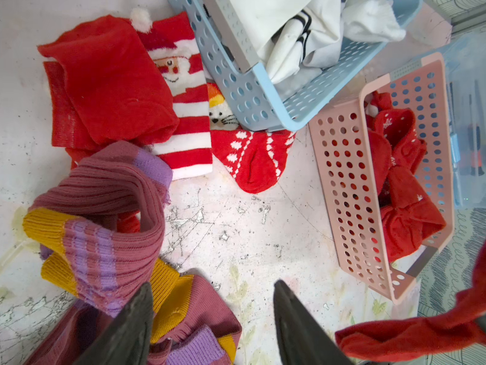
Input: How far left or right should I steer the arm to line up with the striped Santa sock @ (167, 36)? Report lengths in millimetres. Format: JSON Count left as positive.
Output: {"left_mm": 45}
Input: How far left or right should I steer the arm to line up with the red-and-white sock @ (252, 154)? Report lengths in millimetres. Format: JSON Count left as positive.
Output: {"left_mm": -48}
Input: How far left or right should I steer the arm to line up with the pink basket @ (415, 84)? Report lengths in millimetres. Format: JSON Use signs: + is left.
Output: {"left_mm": -329}
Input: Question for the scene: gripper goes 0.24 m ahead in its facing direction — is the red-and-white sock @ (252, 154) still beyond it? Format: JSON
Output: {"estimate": false}
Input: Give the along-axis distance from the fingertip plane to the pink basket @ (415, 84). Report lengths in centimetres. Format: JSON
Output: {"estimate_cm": 29.8}
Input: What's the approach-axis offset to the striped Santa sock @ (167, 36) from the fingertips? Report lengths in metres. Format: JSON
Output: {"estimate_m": 0.178}
